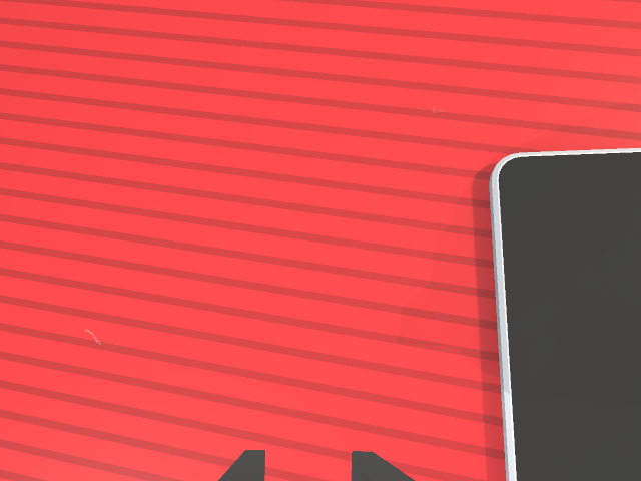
the phone seen at column 589, row 313 lateral offset from jaws ... right 9.5 centimeters
the spot at column 355, row 289 approach depth from fingertips ... 8.3 centimeters
the spot at column 617, row 106 lateral displacement from the fingertips ... right 11.4 centimeters
sideways alignment to the spot at column 355, row 289 ... right 2.1 centimeters
